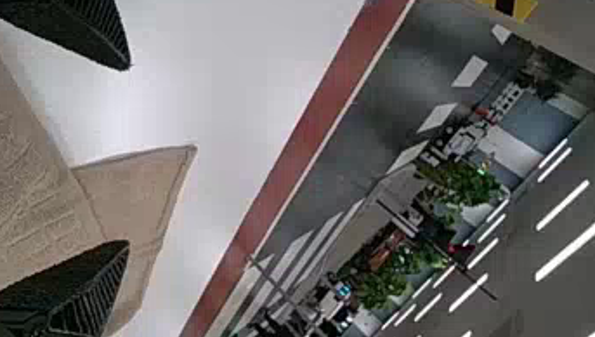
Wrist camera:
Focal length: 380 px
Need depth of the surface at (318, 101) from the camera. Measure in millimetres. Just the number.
2679
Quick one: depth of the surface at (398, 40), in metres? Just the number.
3.116
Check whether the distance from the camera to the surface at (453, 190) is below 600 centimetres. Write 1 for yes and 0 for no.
0
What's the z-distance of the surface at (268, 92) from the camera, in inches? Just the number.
18.1
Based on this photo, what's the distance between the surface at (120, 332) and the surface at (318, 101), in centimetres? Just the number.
224.4
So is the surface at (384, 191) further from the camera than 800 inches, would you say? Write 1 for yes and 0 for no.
0
